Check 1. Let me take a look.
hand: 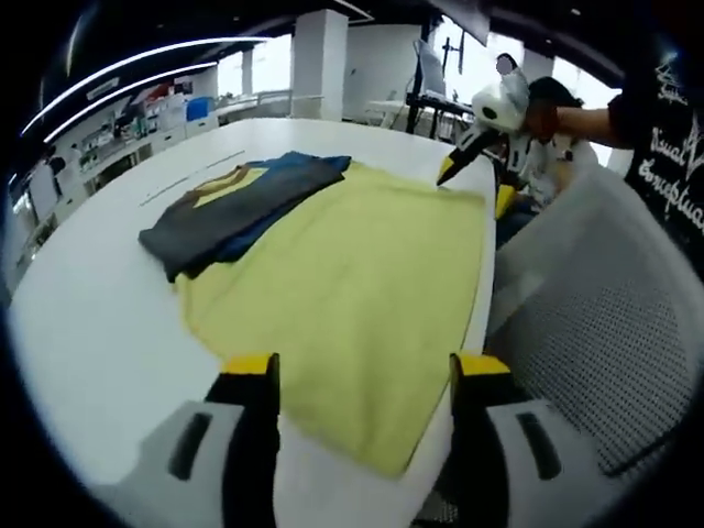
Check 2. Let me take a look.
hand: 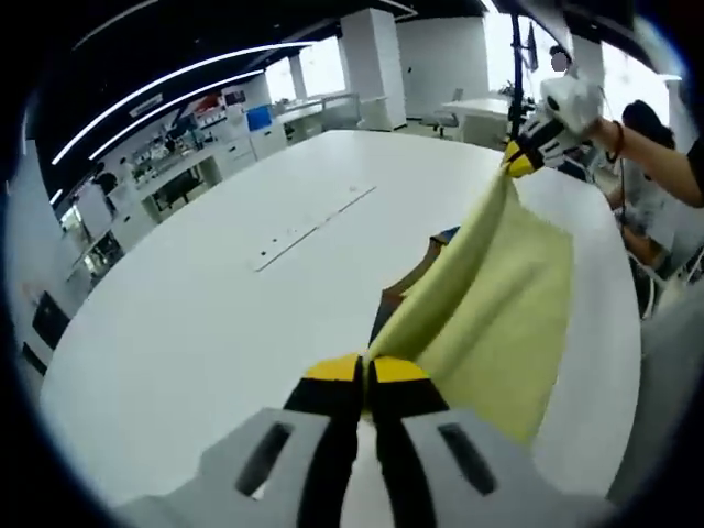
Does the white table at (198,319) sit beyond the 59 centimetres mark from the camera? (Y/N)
N.

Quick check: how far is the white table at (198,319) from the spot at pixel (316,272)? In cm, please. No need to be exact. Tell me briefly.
Best guess: 20 centimetres.

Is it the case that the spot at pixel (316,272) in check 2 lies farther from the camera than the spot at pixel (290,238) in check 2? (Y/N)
N.

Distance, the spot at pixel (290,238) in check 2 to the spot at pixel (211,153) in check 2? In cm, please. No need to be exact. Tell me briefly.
Best guess: 196 centimetres.

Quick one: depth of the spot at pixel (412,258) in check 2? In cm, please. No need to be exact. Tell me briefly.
The camera is 31 centimetres from the spot at pixel (412,258) in check 2.

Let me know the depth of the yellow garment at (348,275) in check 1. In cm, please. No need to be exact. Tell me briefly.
Estimated at 21 centimetres.

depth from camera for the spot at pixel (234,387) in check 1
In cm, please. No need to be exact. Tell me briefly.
About 7 centimetres.

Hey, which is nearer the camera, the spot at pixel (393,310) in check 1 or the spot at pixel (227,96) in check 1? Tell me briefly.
Going with the spot at pixel (393,310) in check 1.

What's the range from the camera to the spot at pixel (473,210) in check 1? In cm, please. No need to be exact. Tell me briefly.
Somewhere near 31 centimetres.

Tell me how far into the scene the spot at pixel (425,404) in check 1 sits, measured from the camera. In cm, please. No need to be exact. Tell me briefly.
Estimated at 13 centimetres.

